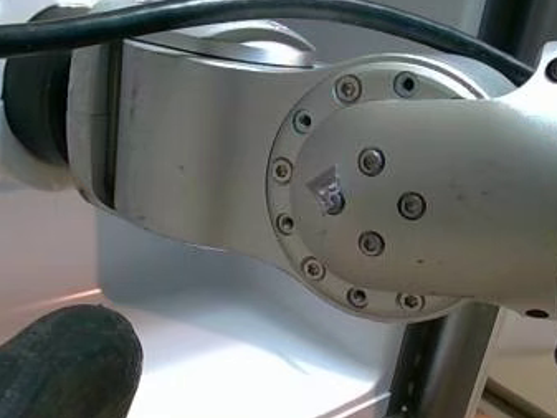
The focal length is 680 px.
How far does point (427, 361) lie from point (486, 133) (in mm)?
345

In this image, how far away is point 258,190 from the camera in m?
0.143

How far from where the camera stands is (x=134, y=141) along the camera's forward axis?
154 millimetres

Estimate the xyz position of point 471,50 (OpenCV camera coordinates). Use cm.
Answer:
(4.4, -3.6, 15.7)

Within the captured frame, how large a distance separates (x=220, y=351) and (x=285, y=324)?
5.8cm

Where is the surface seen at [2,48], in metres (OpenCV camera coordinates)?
(-0.055, -0.032, 0.138)

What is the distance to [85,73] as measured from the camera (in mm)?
156

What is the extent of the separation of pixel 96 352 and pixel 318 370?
0.381 metres

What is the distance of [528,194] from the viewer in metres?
0.114

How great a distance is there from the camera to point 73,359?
7.9 centimetres

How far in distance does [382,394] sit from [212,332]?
0.414 ft

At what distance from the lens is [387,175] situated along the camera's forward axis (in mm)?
124

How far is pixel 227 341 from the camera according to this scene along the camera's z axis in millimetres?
467

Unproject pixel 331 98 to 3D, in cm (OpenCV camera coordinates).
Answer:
(1.0, -2.1, 13.0)

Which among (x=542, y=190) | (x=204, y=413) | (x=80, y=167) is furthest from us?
(x=204, y=413)

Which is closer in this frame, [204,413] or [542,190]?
[542,190]

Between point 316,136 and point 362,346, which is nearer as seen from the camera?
point 316,136

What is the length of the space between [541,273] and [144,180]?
0.284 feet

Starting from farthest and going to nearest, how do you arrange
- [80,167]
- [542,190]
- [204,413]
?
[204,413] > [80,167] > [542,190]

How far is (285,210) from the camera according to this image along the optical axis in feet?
0.458

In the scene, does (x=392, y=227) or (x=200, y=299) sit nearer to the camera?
(x=392, y=227)

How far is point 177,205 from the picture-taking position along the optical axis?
15.2 cm

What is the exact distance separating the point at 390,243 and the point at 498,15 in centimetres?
27.6
